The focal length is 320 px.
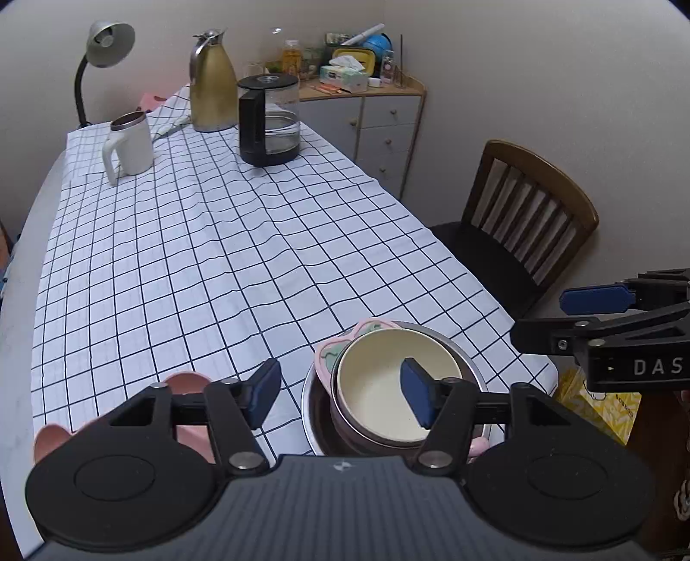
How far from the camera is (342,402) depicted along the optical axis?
0.241 m

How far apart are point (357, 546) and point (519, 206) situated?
113.9 cm

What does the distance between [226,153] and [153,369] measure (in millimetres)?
526

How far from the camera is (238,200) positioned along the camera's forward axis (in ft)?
1.805

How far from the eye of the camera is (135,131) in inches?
20.71

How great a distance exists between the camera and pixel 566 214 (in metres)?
0.804

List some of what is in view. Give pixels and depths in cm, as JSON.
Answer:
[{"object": "checked tablecloth", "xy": [207, 260], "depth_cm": 45.1}, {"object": "pink-rimmed patterned plate", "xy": [330, 352], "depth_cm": 29.6}, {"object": "cream bowl", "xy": [389, 388], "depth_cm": 27.8}]

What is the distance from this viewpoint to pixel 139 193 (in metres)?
0.549

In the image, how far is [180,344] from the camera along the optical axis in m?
0.357

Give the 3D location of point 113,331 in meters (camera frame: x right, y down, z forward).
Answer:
(-0.308, 0.059, 0.353)

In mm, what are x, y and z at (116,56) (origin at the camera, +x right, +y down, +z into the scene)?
(-583, -596, 514)

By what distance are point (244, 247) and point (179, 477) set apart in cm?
45.1

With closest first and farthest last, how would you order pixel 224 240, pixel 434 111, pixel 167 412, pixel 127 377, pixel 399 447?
pixel 167 412
pixel 399 447
pixel 127 377
pixel 224 240
pixel 434 111

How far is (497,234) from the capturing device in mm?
1059

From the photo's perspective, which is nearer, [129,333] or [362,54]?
[129,333]

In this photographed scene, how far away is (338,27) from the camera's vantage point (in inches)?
40.00

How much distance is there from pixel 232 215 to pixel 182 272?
14.1cm
